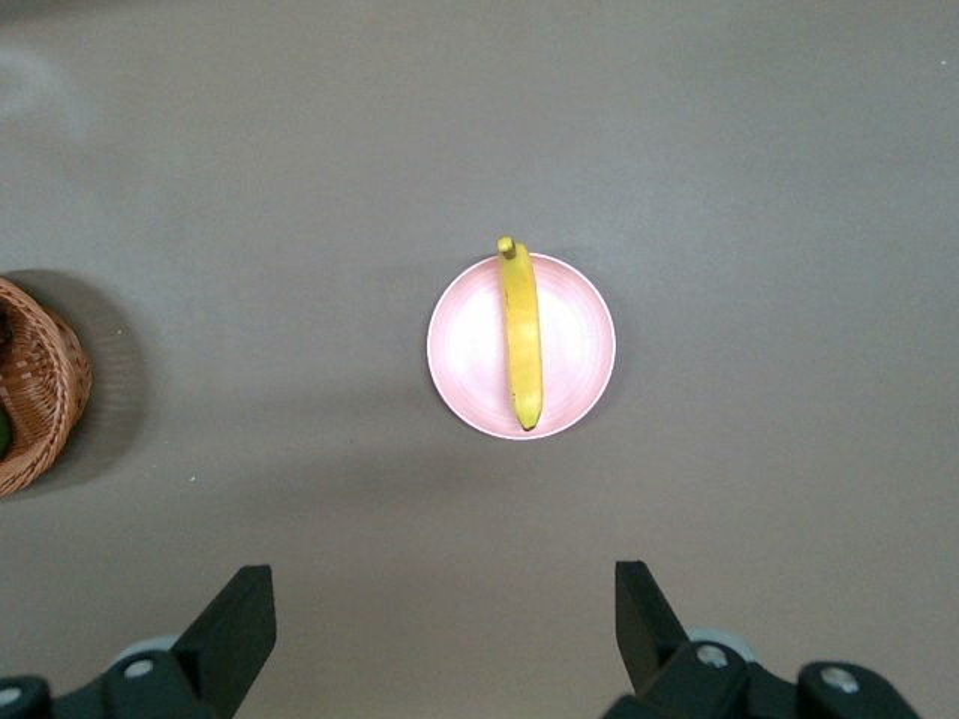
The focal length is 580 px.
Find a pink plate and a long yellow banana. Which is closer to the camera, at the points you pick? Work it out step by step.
Pink plate: pixel (465, 340), depth ~ 62.1 cm
Long yellow banana: pixel (517, 280), depth ~ 55.9 cm
Comparison: 55.9 < 62.1
Closer: long yellow banana
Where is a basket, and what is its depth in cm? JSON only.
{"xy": [45, 370], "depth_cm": 61.2}
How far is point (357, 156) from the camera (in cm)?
61.8
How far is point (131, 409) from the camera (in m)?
0.651
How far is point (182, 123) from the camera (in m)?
0.622
